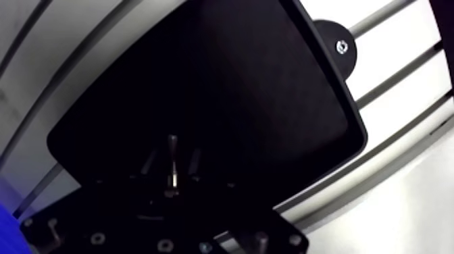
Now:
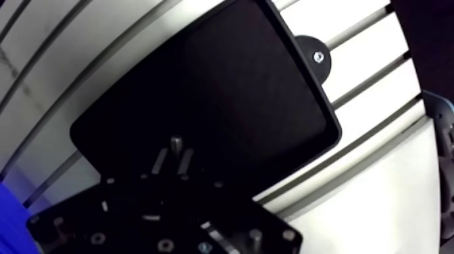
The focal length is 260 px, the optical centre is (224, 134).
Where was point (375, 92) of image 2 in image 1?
[404, 88]
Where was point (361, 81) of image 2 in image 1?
[390, 76]
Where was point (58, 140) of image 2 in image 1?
[39, 149]
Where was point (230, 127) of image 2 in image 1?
[234, 133]
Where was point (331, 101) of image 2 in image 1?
[355, 100]
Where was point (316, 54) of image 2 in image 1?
[339, 43]
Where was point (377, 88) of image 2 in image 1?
[406, 84]
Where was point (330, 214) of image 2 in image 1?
[348, 226]
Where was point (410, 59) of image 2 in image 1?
[442, 51]
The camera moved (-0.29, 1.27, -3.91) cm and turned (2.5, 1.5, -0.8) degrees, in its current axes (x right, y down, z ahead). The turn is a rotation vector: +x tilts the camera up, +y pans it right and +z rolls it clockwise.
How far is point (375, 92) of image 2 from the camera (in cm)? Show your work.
In image 1: (404, 88)
Lens distortion: too large to triangulate
Estimated depth ≈ 21.3 cm
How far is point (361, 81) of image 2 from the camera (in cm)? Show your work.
In image 1: (390, 76)
Lens distortion: too large to triangulate
Estimated depth ≈ 20.7 cm
